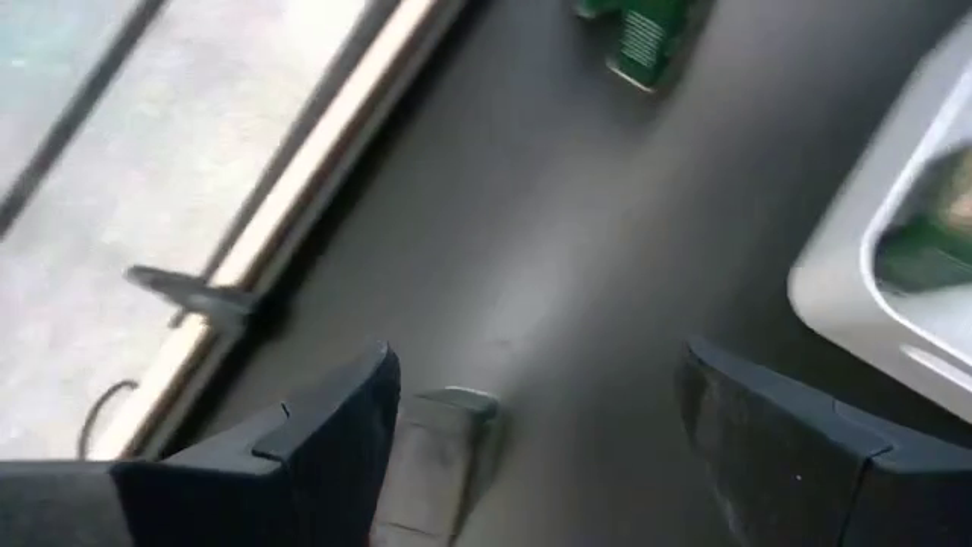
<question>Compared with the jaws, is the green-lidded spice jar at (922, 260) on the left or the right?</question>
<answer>right</answer>
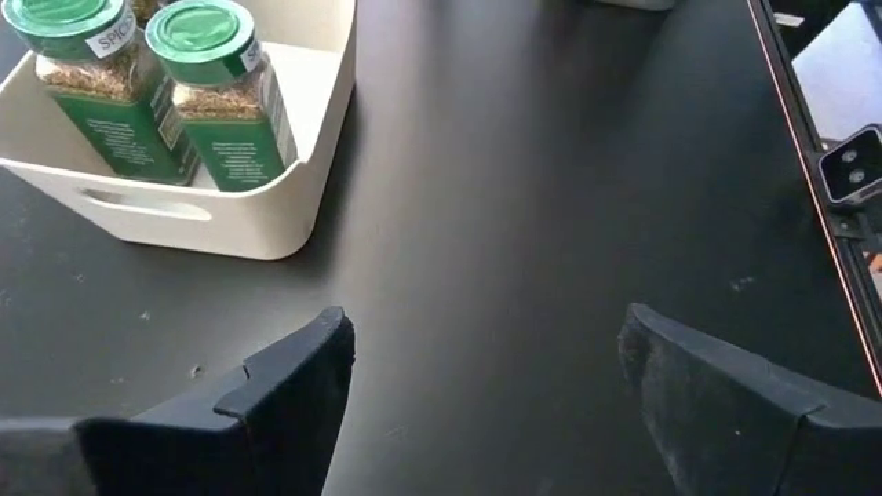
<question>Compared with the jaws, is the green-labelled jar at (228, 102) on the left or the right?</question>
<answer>left</answer>
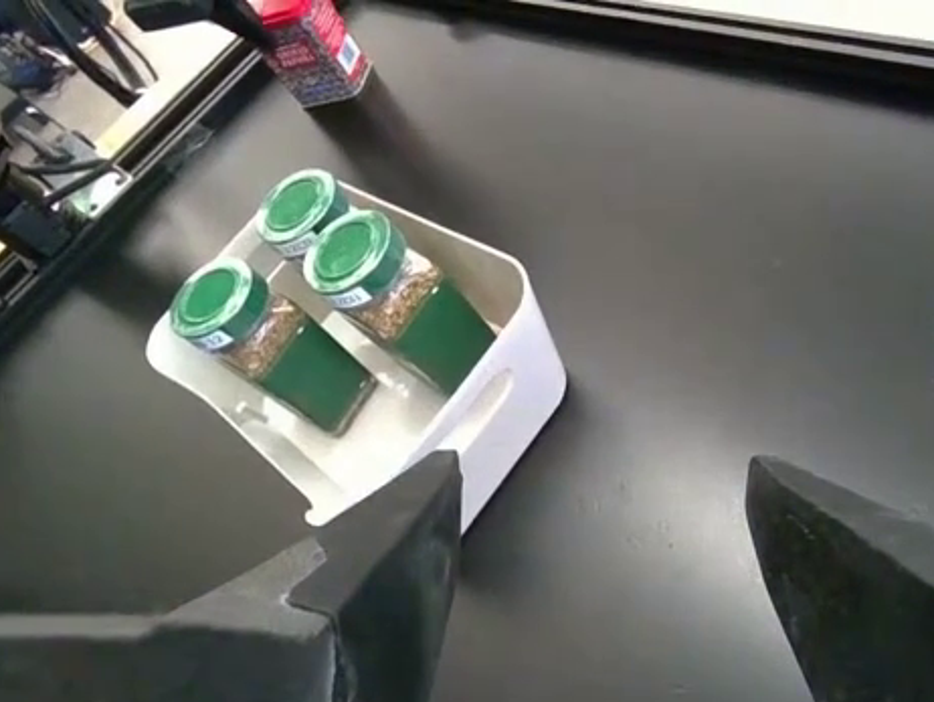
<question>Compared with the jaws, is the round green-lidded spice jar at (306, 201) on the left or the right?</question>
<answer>left</answer>
